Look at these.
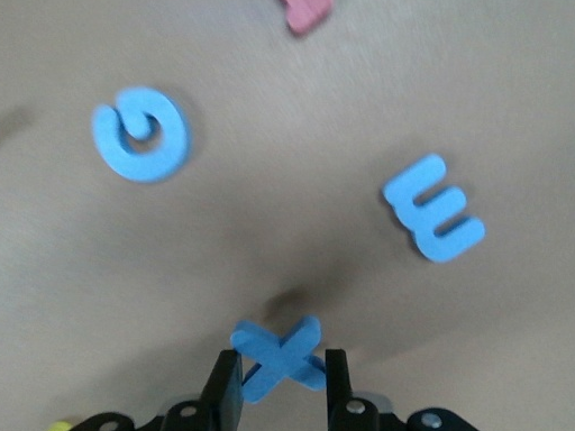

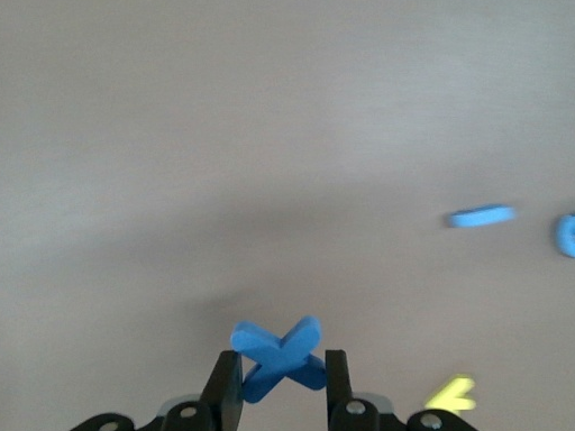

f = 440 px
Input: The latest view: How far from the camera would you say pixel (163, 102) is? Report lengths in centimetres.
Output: Depth: 29.2 cm.
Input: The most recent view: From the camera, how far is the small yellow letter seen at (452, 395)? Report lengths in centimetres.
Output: About 29.4 cm.
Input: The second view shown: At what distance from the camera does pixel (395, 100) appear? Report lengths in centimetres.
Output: I'd estimate 27.5 cm.
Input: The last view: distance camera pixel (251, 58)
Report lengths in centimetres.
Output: Depth: 28.1 cm.
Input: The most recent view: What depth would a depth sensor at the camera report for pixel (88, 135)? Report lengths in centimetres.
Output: 30.1 cm from the camera.
